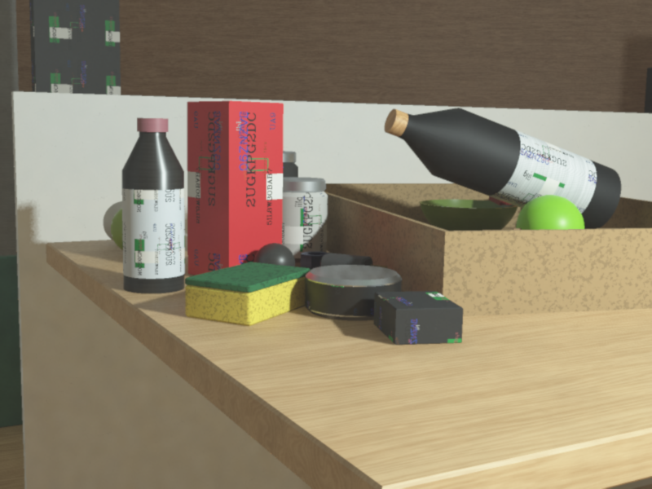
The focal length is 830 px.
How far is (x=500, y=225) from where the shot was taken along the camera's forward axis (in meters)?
1.215

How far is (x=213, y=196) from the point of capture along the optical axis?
0.863 meters

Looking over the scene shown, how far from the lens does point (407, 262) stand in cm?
80.6

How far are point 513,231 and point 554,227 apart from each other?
0.259m

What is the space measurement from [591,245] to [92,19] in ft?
6.039

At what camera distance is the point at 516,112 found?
5.641 ft

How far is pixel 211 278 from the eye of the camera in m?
0.701

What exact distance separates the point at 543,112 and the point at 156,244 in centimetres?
117.6

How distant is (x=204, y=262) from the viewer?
0.885 metres

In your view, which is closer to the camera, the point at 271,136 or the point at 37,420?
the point at 271,136

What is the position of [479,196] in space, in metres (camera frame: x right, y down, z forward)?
(0.252, -0.078, 1.363)

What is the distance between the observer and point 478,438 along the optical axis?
441mm

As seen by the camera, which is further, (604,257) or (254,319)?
(604,257)

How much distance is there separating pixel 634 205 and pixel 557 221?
194 mm

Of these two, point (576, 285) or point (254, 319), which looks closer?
point (254, 319)

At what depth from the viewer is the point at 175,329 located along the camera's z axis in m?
0.662

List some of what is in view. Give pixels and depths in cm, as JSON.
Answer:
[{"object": "sponge", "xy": [245, 292], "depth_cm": 67.4}, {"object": "can", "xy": [347, 290], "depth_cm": 69.5}, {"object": "box", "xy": [418, 318], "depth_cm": 62.7}, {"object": "bowl", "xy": [467, 215], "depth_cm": 119.0}]

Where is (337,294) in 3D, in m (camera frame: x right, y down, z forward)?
(0.010, 0.042, 0.697)
